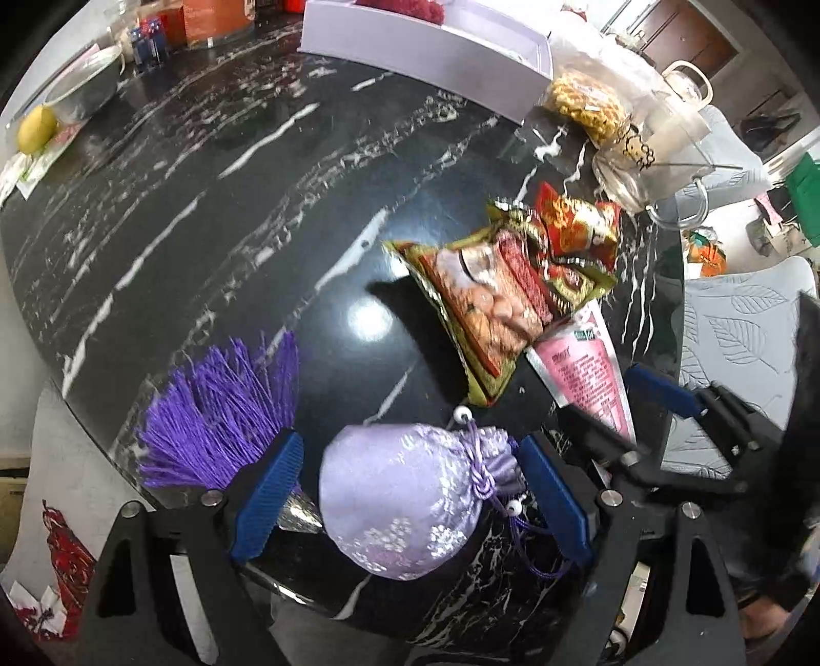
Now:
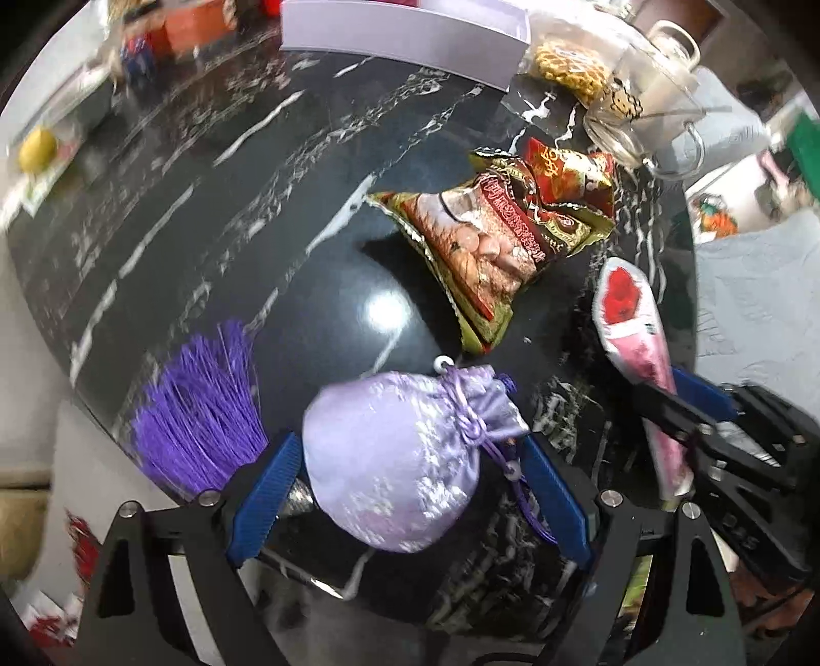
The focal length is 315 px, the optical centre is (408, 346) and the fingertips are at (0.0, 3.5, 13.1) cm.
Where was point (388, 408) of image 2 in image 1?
[417, 461]
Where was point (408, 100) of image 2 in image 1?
[425, 127]
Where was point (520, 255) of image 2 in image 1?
[530, 317]
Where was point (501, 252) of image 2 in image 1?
[514, 314]
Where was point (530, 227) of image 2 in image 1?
[541, 287]
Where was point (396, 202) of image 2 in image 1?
[414, 254]
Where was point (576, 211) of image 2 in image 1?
[582, 267]
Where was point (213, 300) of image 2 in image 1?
[218, 331]
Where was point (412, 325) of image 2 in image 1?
[418, 372]
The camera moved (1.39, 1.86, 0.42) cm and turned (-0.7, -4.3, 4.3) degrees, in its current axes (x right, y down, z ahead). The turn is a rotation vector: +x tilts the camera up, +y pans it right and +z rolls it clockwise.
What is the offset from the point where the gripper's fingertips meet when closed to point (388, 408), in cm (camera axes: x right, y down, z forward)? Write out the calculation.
Same point in image 1: (417, 461)
Lens distortion: too large to triangulate
Depth ≈ 9.8 cm
Right of the camera = (x - centre x) · depth / focal length = (388 - 408) · 9.8 / 315 = -0.6 cm
Down from the camera = (y - centre y) · depth / focal length = (408 - 346) · 9.8 / 315 = 1.9 cm
Offset = (right, down, depth) - fingertips = (-0.6, 1.9, 9.8) - (0.0, 3.5, 13.1) = (-0.6, -1.6, -3.3) cm
Between the fingers? no
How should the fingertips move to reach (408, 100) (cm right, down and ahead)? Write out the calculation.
Same point in image 1: (425, 127)
Lens distortion: large, but it mostly cancels out here
With the camera's turn undone = (425, 127) rotated by (0.7, 4.3, -4.3) degrees = (432, 119)
Shift in x = 432 - 408 = 24 px
Pixels from centre = 432 - 408 = 24 px
Depth = (focal length · move right - pixels from centre · move ahead) / shift = (315 · 1.39 - 24 · 0.42) / 24 = (437.85 - 10.08) / 24 = 427.77 / 24 = 17.8 cm
Right of the camera ≈ 0.0 cm
Down from the camera ≈ -17.9 cm
Offset = (right, down, depth) - fingertips = (0.0, -17.9, 17.8) - (0.0, 3.5, 13.1) = (0.0, -21.4, 4.7) cm
Between the fingers? no
